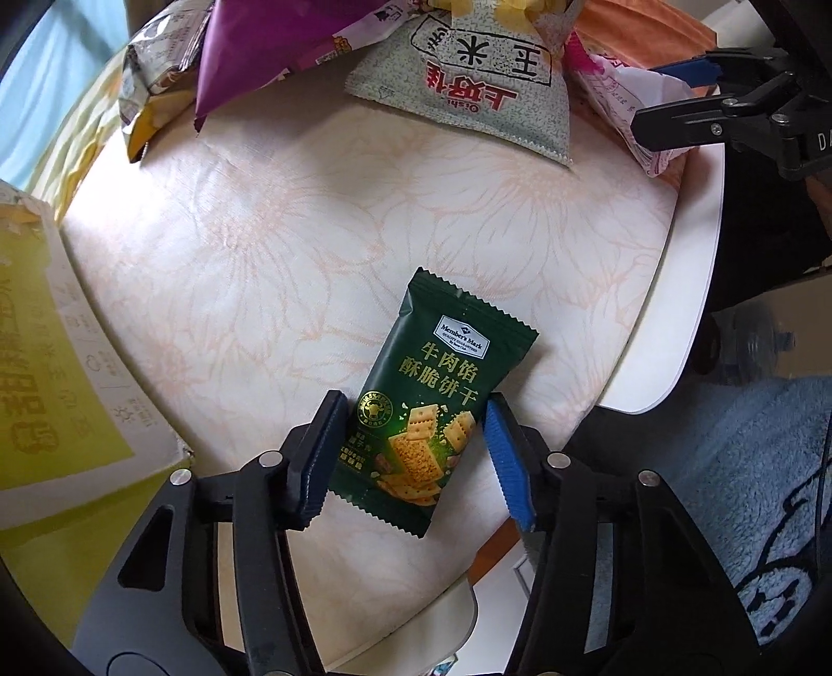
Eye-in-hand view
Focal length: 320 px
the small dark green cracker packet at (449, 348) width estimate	4 centimetres
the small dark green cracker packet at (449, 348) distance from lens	11 centimetres
